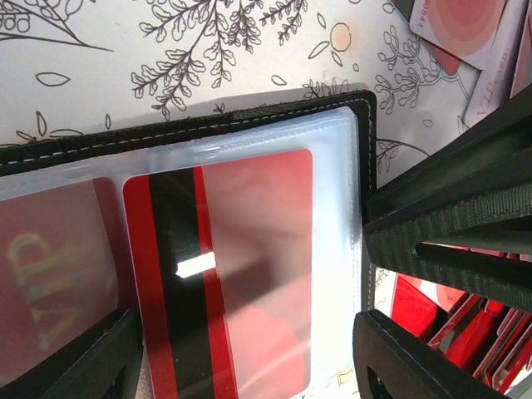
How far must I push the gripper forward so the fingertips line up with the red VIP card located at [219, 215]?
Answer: Looks like 1.7 cm.
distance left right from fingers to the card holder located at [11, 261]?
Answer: Maybe 5.4 cm to the left.
